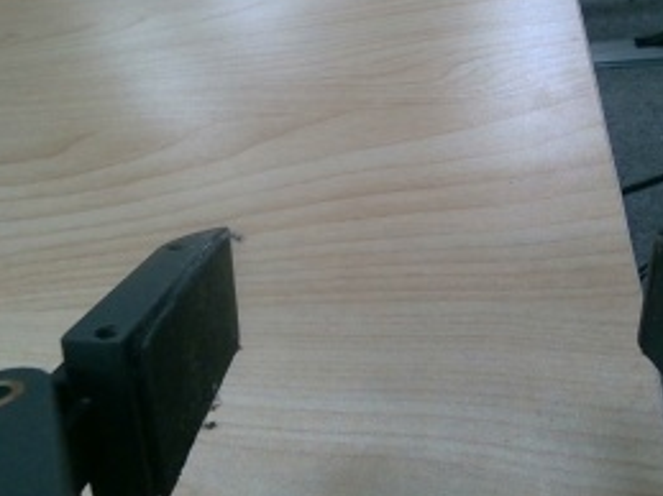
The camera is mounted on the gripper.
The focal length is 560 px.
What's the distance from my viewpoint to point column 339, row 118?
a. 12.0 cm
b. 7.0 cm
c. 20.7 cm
c

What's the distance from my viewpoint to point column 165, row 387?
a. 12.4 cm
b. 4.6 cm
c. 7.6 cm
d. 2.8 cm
c

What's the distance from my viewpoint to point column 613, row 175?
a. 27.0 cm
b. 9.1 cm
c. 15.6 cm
c

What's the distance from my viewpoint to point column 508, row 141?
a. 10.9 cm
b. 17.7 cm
b

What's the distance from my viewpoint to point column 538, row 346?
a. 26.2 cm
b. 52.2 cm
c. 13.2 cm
c

